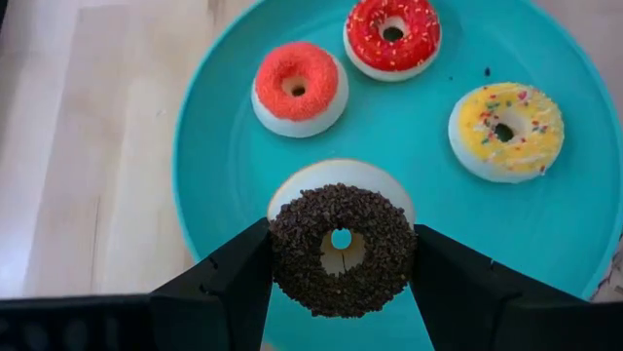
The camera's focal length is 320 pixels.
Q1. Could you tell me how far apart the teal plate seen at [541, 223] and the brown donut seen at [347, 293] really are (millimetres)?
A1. Around 109mm

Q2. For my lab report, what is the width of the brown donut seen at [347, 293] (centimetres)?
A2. Around 4.0cm

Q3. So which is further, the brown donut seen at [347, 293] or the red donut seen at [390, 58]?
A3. The red donut

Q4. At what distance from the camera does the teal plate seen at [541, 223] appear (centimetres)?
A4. Around 14.3cm

